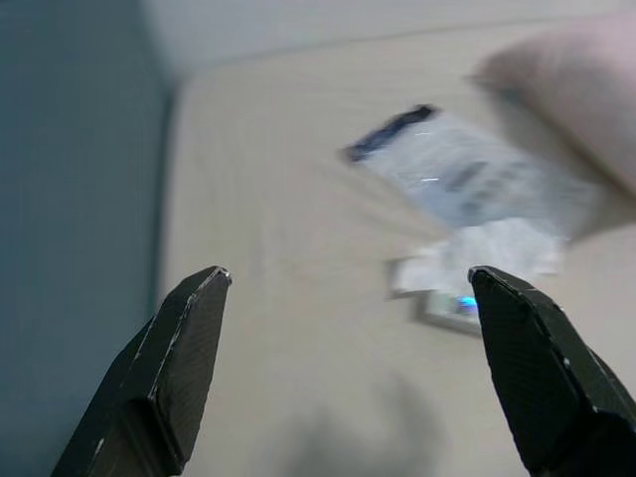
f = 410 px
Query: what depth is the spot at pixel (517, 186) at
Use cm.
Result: 56.2 centimeters.
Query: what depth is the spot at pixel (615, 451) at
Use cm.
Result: 6.5 centimeters.
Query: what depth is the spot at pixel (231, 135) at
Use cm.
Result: 73.2 centimeters.
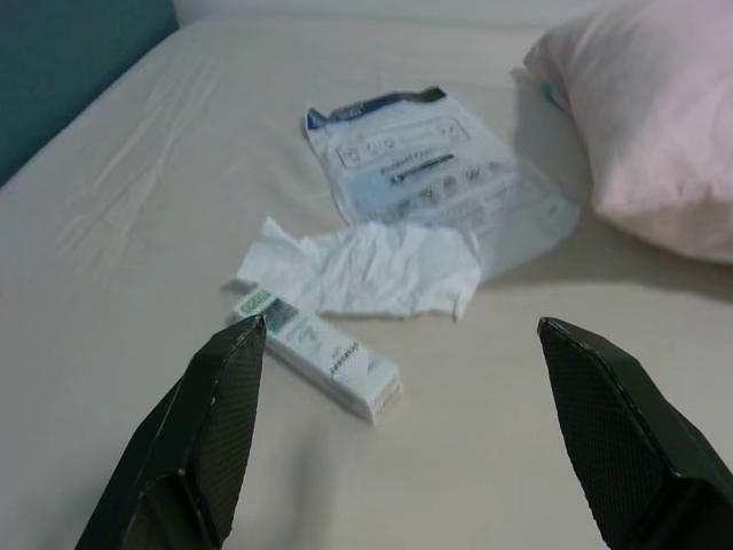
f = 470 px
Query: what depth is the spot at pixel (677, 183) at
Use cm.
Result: 26.6 centimeters.
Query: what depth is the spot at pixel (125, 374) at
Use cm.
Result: 33.7 centimeters.
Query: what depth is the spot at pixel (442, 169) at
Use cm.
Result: 47.3 centimeters.
